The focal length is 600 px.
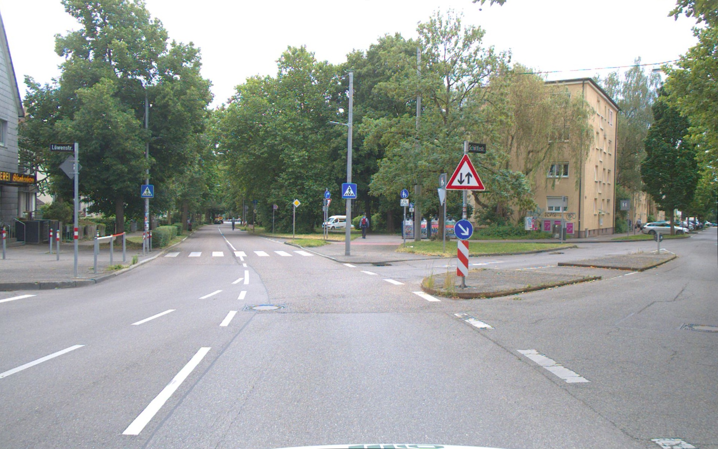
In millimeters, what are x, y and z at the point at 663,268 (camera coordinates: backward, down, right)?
(-20325, 1513, 10049)

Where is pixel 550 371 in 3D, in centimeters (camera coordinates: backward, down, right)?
(-631, 150, 194)

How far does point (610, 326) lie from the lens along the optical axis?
29.4ft

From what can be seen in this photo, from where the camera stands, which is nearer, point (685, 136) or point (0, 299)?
point (0, 299)

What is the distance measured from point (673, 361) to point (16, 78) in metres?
33.2

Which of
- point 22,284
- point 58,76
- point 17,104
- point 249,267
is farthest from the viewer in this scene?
point 17,104

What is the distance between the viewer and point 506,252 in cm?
2874

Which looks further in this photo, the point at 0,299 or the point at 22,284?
the point at 22,284

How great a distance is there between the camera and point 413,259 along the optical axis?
78.9 feet

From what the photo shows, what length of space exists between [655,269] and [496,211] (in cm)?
3190

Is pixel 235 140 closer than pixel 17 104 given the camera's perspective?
No

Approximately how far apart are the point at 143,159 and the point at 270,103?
36597 millimetres

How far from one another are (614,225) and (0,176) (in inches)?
2328

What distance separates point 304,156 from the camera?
5931 cm

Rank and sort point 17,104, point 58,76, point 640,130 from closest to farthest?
point 58,76 → point 17,104 → point 640,130

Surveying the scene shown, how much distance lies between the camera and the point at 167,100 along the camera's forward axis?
2859cm

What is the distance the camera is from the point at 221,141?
200 feet

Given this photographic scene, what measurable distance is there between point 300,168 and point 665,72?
145ft

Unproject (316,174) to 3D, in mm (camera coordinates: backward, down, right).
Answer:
(-67837, -4927, -5399)

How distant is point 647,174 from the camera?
58.7 metres

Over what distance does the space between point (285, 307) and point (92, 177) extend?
21.0 meters

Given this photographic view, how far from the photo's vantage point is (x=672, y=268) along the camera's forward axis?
20421mm

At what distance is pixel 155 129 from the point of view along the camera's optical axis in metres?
30.4
